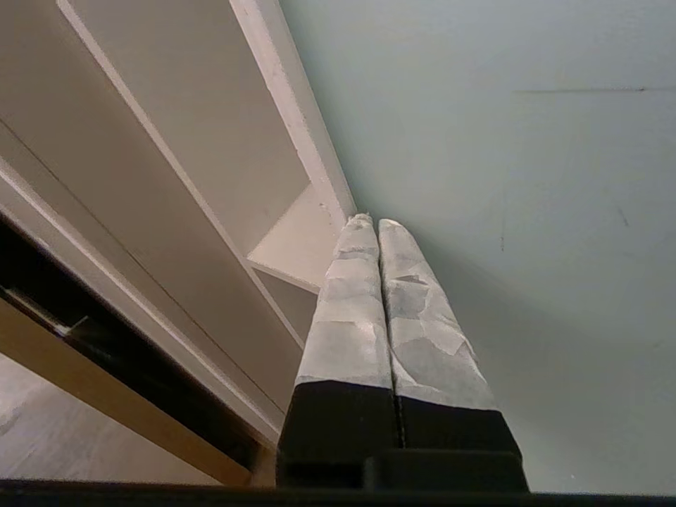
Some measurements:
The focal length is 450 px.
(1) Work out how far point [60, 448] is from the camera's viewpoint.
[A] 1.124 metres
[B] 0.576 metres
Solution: [A]
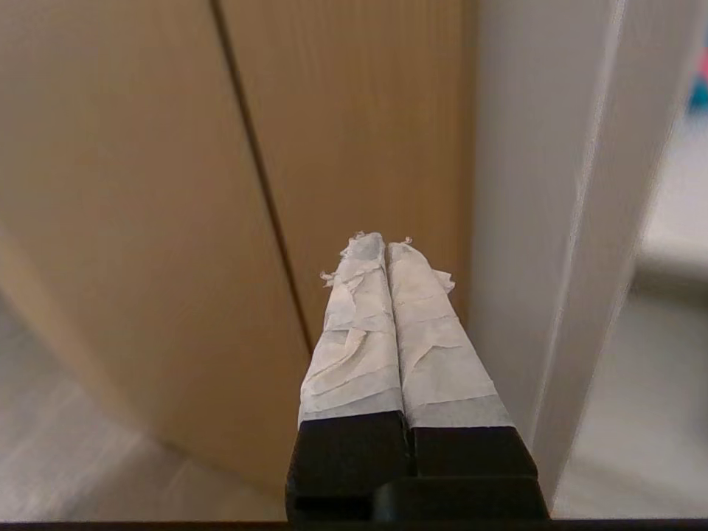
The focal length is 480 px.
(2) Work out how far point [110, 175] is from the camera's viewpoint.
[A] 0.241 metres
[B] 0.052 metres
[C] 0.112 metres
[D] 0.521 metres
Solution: [D]
